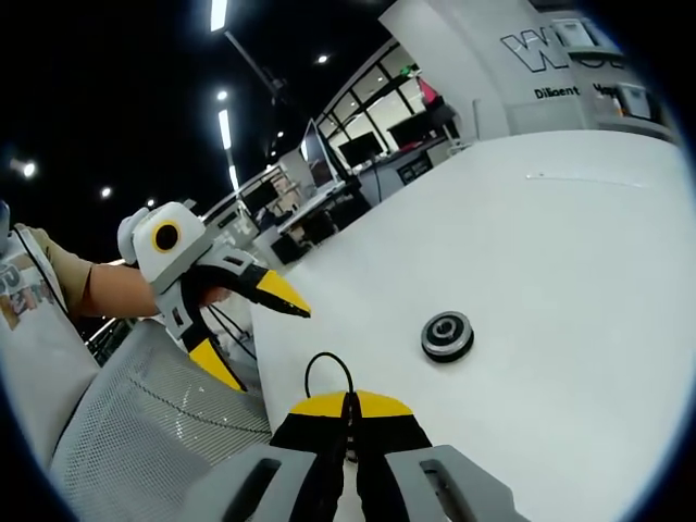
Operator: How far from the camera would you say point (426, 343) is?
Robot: About 170 millimetres
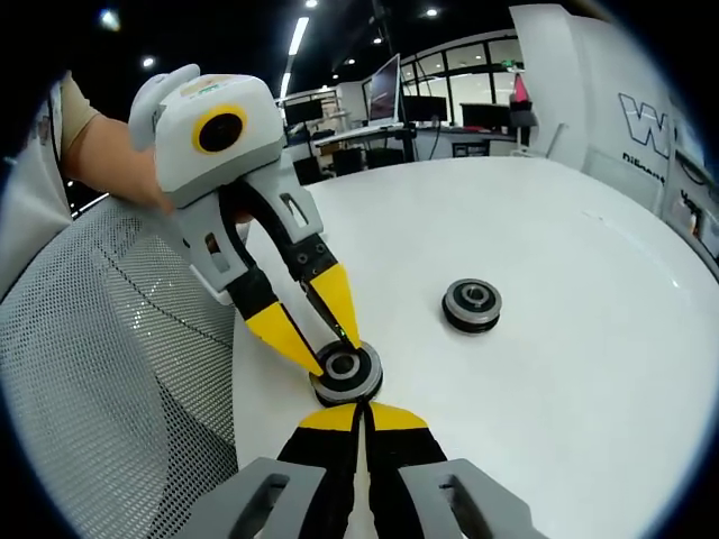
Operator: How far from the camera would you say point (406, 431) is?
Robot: About 74 millimetres
